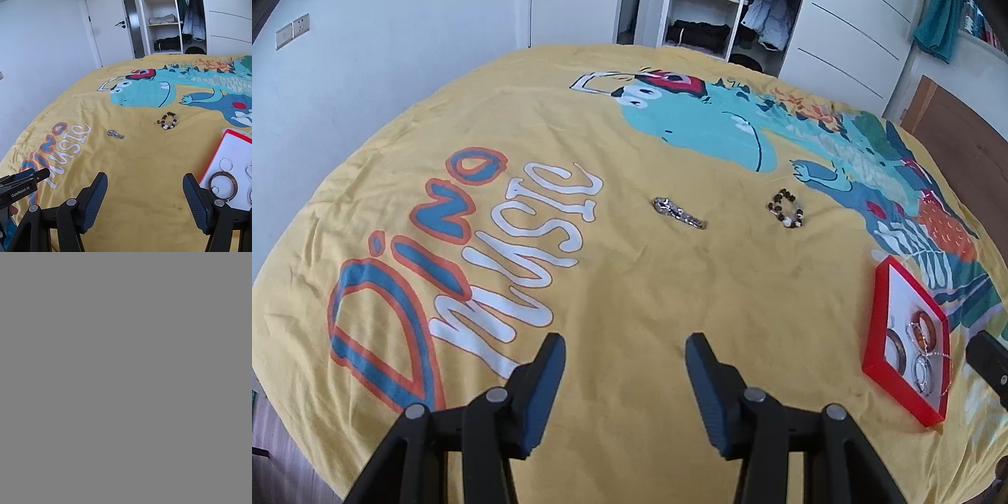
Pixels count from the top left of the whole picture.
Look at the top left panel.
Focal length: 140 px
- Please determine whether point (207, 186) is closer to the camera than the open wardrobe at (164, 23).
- yes
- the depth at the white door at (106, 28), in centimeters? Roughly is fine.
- 175 centimeters
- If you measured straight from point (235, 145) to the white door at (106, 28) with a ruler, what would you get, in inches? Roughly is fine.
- 88 inches
